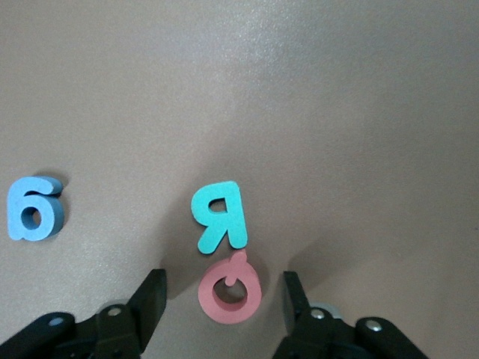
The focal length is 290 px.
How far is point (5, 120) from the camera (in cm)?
14.8
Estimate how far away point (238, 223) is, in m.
0.145
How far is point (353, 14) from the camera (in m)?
0.145
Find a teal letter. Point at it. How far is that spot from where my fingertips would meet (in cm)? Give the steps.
Where the fingertips would meet: at (223, 292), depth ≈ 16.4 cm
Teal letter: at (228, 221), depth ≈ 14.5 cm
Forward = object depth - fingertip depth = 14.5 - 16.4 = -1.9 cm
Right of the fingertips ≈ 0.4 cm
Down from the fingertips ≈ -4.3 cm
Straight-line distance = √(forward² + right² + down²) = √((-1.9)² + 0.4² + (-4.3)²) = 4.7 cm
